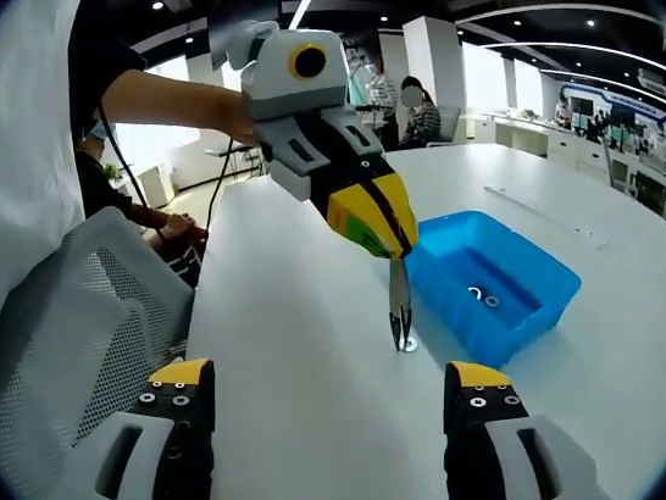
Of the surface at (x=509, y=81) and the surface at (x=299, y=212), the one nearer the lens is the surface at (x=299, y=212).
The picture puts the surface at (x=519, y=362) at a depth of 15.7 centimetres.
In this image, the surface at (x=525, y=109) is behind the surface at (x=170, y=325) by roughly 332.8 centimetres.
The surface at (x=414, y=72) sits 355.0 centimetres from the camera.
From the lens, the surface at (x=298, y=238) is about 38.6 centimetres away.
